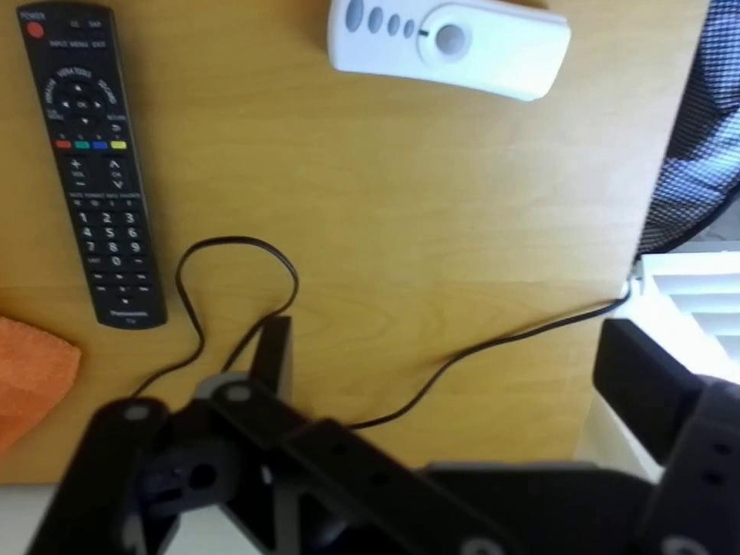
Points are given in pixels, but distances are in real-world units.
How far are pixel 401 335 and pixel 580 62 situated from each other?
221 mm

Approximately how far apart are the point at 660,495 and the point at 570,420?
44.7cm

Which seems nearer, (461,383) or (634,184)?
(634,184)

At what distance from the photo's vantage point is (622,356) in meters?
0.149

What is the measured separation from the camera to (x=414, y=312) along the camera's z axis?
0.430 meters

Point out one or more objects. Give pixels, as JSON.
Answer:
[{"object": "mesh bin", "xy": [715, 132]}]

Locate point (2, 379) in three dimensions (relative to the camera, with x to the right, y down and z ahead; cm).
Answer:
(-27.5, 7.7, 40.8)

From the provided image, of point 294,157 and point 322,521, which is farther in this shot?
point 294,157

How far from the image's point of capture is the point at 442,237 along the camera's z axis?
0.399 metres

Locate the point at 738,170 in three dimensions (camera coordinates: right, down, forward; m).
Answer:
(0.484, -0.141, 0.779)

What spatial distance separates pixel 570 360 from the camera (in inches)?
18.18

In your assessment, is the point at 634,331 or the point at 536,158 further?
the point at 536,158

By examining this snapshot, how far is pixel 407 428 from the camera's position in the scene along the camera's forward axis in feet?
1.626

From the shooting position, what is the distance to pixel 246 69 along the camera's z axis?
1.094ft

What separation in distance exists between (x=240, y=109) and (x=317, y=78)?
0.051 metres

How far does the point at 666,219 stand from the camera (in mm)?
805

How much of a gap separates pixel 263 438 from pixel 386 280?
1.048 feet

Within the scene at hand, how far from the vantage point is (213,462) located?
0.113m
